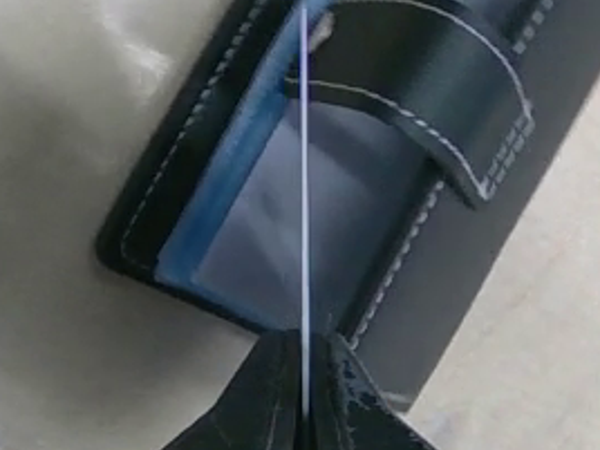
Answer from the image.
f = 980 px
**Question:** What's the distance from my viewpoint to pixel (12, 263)? I need it in meters. A rough figure will do. Leave out the unit.
**Answer:** 0.18

**Question:** What's the distance from my viewpoint to pixel (213, 68)? I need it in meters. A rough figure will do. Leave out the unit.
**Answer:** 0.18

**Question:** What's the distance from my viewpoint to pixel (589, 375)? I need it in meters. A rough figure will do. Leave out the unit.
**Answer:** 0.27

